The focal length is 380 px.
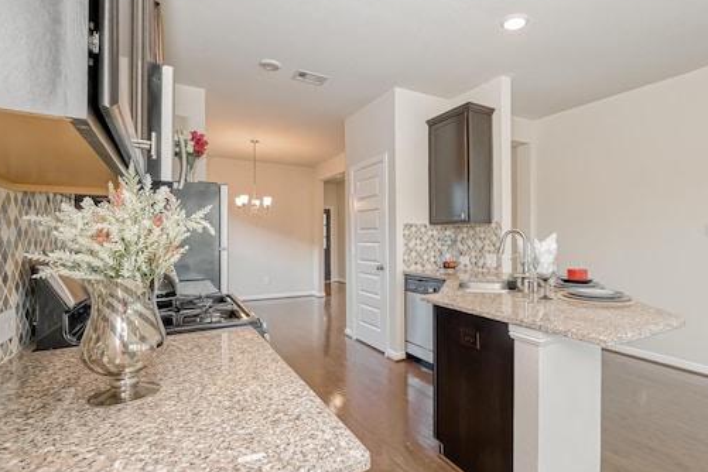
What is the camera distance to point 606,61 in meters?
2.96

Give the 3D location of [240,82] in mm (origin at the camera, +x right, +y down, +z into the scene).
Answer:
(-1051, -1459, 3703)

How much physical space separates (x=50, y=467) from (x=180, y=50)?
125 inches

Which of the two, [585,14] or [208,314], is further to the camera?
[585,14]

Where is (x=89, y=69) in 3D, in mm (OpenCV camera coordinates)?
(-357, -228, 555)

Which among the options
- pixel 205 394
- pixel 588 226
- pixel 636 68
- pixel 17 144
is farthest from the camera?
pixel 588 226

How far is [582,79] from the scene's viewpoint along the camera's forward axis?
334cm

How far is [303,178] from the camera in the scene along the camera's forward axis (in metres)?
8.00

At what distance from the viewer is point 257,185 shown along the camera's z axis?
7.54 meters

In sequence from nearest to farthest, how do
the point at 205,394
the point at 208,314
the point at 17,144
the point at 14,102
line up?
the point at 14,102
the point at 17,144
the point at 205,394
the point at 208,314

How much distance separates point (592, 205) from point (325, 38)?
10.6 ft

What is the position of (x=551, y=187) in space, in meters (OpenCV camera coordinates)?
(2.44, -0.60, 4.39)

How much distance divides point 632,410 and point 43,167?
11.0 feet

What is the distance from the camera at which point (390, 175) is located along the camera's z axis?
377 centimetres

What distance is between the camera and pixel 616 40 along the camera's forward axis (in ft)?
8.63

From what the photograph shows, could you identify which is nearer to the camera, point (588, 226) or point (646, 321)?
point (646, 321)

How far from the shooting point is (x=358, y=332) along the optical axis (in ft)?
14.4

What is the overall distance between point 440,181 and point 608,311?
7.92 feet

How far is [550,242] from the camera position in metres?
1.73

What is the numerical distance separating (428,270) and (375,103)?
6.18 feet

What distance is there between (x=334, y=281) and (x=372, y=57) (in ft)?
21.9

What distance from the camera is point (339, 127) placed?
512 centimetres

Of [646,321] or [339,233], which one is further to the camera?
[339,233]
